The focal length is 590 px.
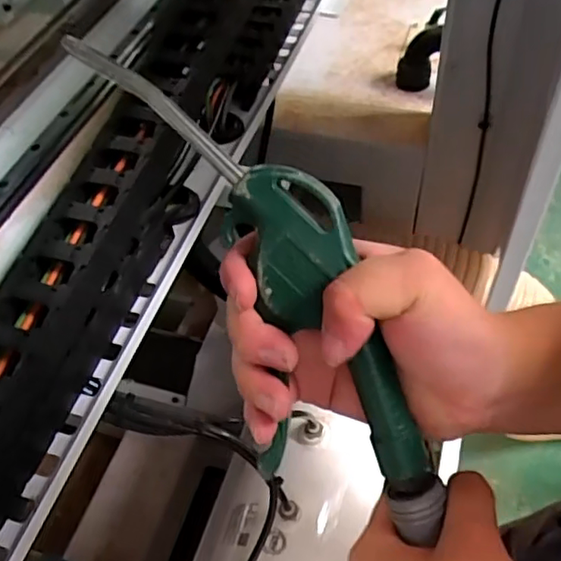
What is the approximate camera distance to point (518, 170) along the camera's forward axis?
3.297 feet

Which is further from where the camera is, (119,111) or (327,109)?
(327,109)

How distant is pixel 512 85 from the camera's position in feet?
2.93

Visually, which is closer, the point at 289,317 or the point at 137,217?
the point at 289,317

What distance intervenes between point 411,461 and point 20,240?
49.0 centimetres

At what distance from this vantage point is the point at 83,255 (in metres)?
0.52

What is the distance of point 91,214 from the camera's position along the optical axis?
1.803 feet

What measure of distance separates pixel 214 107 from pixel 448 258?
445 millimetres

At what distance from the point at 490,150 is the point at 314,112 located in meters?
0.30

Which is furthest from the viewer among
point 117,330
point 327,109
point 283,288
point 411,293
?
point 327,109

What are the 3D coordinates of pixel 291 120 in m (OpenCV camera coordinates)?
(0.018, -0.260, 0.963)

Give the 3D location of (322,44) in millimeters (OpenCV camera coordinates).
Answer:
(77, -428, 1075)

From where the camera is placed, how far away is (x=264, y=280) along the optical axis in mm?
252

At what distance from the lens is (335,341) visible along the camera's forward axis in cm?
23.6

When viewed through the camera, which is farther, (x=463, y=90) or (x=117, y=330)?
(x=463, y=90)

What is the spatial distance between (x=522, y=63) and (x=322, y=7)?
1.085ft

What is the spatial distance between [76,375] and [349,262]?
379 mm

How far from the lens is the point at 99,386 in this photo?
1.824ft

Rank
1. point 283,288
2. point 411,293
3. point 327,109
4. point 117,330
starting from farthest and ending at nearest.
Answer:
1. point 327,109
2. point 117,330
3. point 283,288
4. point 411,293

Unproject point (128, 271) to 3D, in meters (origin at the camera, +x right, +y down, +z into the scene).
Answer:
(-0.152, -0.009, 0.591)

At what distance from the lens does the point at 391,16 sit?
1.15 m

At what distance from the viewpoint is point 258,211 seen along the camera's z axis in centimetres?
24.7

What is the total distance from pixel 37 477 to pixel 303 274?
1.211 feet
